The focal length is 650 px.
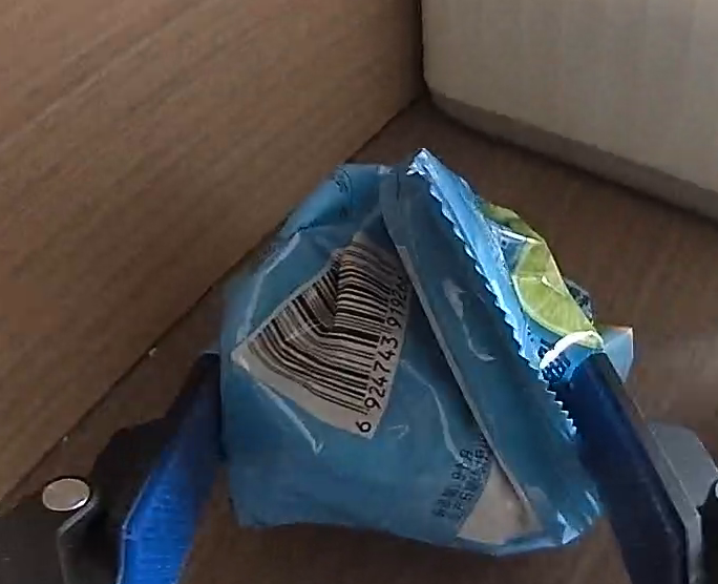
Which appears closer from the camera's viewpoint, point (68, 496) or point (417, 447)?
point (68, 496)

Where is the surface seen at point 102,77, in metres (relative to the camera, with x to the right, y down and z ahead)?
(-0.057, -0.045, 0.128)

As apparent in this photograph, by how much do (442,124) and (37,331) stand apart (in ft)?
0.509

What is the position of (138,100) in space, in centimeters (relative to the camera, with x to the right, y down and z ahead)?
(-5.2, -4.3, 13.9)

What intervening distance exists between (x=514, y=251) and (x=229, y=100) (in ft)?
0.292

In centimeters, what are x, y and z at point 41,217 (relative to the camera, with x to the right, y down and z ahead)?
(-7.1, -1.5, 13.2)

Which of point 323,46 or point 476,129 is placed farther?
point 476,129

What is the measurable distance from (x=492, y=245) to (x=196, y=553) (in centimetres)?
10.0

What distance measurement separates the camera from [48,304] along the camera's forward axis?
0.143m

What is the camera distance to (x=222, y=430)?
0.115 m

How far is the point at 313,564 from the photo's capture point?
14.0cm

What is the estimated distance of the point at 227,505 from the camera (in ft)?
0.495

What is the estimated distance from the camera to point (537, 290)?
0.377ft

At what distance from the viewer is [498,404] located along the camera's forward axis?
10.4cm

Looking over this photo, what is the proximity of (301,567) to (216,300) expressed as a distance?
84 mm

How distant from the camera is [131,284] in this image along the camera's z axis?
0.164 meters

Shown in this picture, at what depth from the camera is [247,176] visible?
0.597 feet

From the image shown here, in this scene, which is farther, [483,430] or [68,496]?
[483,430]

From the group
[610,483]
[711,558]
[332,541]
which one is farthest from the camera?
[332,541]

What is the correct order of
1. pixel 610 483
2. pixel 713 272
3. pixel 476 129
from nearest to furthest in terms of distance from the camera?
pixel 610 483, pixel 713 272, pixel 476 129

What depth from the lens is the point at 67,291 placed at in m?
0.147

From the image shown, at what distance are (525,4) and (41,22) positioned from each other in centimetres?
13.1

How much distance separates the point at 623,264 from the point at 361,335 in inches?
4.10
